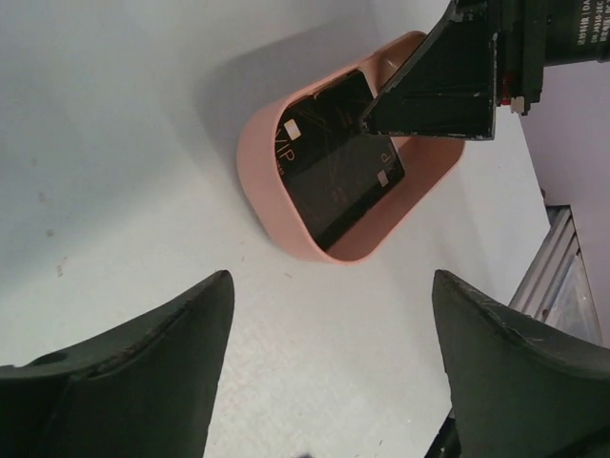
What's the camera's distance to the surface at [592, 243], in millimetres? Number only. 573
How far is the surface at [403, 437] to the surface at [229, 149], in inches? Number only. 10.1
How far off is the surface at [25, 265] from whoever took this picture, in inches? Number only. 6.8
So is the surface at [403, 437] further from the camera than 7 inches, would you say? Yes.
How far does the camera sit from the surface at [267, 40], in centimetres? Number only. 25.2
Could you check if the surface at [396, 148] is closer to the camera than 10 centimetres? No.
